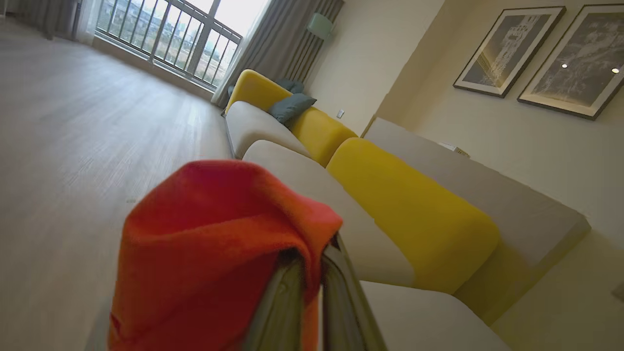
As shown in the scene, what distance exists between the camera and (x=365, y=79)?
2.40m

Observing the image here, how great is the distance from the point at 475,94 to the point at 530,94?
350 mm

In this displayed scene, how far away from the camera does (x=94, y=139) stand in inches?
47.96

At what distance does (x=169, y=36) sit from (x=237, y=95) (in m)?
1.41

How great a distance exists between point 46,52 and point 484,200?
3.28 m

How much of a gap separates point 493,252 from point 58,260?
5.050 ft

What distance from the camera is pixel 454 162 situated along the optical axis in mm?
1319

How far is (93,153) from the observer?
1115 millimetres

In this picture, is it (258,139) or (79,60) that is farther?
(79,60)

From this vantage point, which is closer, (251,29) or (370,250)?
(370,250)

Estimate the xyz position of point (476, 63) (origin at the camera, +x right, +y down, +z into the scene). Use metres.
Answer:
(1.266, -0.856, 1.821)

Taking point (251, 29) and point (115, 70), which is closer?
point (115, 70)

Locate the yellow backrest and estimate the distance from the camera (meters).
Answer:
(409, 210), 1.117 meters

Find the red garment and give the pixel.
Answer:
[209,229]

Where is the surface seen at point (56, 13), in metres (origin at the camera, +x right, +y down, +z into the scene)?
(-2.485, -1.573, 2.186)

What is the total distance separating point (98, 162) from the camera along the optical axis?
3.547 feet

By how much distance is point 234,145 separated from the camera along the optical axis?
1.79m

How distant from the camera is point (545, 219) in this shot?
93.9 cm

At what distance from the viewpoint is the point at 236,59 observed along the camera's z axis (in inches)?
127.34
